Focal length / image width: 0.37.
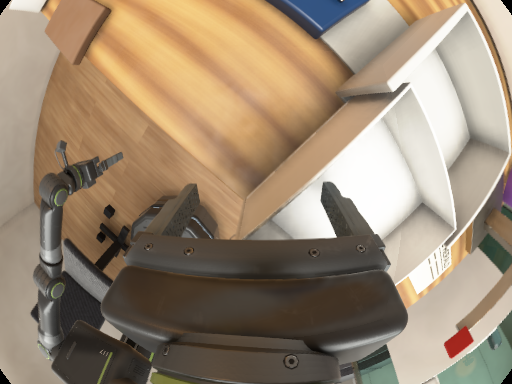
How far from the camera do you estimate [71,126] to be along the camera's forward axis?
0.86 meters

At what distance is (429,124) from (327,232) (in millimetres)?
156

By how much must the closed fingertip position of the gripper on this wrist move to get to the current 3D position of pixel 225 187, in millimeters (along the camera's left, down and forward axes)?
(170, -25, 857)

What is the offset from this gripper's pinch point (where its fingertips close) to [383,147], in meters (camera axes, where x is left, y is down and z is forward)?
(-0.129, -0.046, -0.004)

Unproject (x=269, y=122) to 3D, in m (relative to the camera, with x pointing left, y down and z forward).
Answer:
(-0.013, -0.067, 0.173)

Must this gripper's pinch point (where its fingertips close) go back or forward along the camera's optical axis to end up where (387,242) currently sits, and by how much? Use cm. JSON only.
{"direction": "forward", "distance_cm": 3.3}

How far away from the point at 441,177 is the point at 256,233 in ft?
0.58

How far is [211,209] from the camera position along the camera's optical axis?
42.60 inches

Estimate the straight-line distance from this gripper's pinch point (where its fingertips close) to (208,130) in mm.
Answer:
81

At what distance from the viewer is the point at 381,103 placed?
92 millimetres

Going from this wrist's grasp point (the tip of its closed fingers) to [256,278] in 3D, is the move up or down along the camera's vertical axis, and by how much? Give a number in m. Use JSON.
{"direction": "down", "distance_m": 0.030}

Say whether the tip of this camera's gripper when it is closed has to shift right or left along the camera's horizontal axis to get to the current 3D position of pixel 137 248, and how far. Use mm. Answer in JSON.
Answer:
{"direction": "left", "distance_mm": 57}

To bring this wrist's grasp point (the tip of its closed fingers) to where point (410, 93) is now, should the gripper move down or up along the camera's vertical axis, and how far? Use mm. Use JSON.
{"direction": "up", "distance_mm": 65}

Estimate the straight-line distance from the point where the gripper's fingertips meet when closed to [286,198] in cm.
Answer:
5.2

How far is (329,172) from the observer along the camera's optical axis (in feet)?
0.57

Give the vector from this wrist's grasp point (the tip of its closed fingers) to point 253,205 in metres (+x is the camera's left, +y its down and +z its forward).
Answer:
(0.005, 0.011, -0.008)

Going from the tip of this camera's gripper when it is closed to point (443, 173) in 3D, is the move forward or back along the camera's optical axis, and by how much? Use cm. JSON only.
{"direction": "back", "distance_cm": 6.3}

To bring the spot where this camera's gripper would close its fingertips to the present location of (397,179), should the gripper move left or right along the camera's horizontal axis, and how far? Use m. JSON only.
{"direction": "right", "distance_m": 0.160}

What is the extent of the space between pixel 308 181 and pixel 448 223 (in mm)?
196

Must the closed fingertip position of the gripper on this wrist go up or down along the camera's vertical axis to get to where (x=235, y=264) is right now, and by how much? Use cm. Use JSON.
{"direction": "down", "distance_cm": 2.7}
